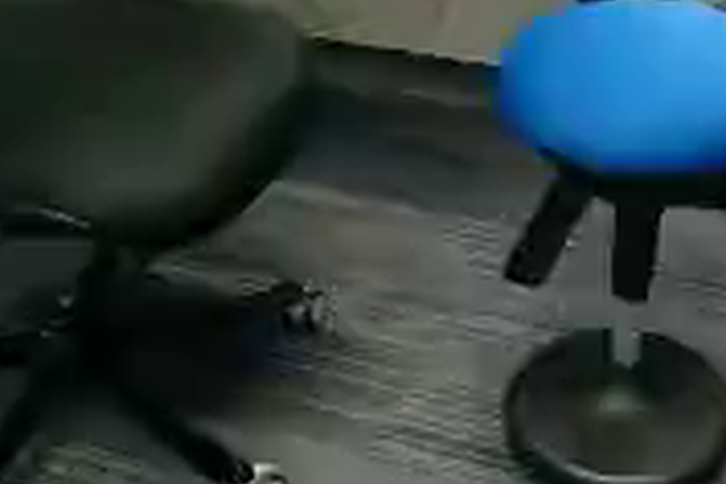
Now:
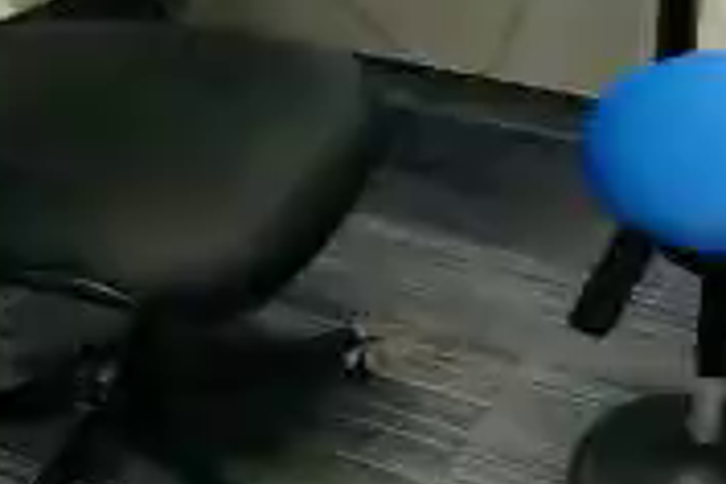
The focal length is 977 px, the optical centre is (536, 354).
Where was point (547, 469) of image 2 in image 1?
[484, 404]
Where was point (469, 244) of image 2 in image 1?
[407, 206]
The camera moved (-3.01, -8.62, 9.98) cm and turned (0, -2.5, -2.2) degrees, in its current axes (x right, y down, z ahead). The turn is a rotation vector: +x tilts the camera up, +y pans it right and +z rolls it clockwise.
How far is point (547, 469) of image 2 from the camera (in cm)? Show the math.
In image 1: (484, 404)
Lens distortion: small
With the camera's turn undone = (484, 404) rotated by (0, 2.5, 2.2) degrees = (525, 403)
Disparity in y = 403 − 469 = -66 px
Pixels from centre = 403 − 354 = 49 px
Depth = (focal length × move down − pixels from centre × move ahead) ÷ disparity = (977 × (-8.62) − 49 × 9.98) ÷ (-66) = (-8421.74 − 489.02) ÷ (-66) = -8910.76 ÷ (-66) = 135.0 cm
